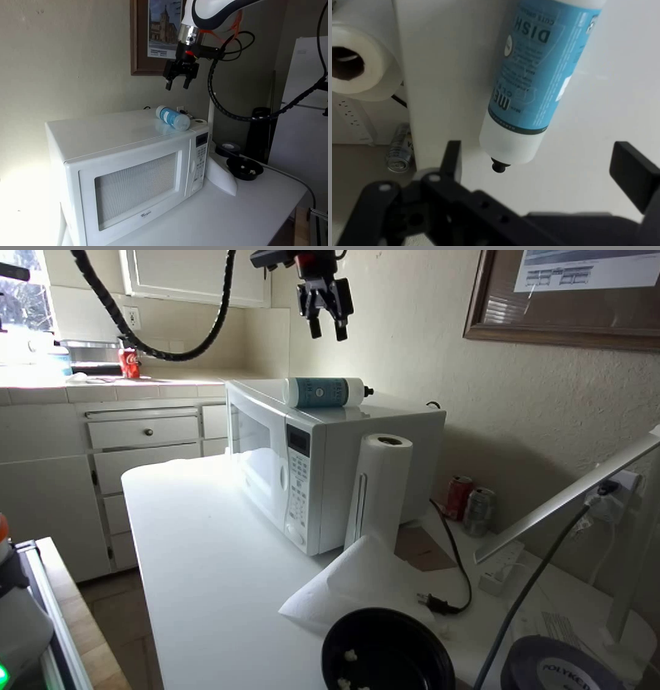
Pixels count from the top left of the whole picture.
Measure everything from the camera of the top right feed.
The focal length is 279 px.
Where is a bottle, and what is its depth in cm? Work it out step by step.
Location: (537, 65)
Edges: (504, 54), (568, 83)
Size in the image = √((568 - 504)² + (83 - 54)²) = 70 px
Actual size ≈ 5.8 cm
Depth = focal length × actual size / size in the image = 279 × 5.8 / 70 = 23.1 cm
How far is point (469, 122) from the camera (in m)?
0.322
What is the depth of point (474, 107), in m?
0.310
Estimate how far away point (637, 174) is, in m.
0.132
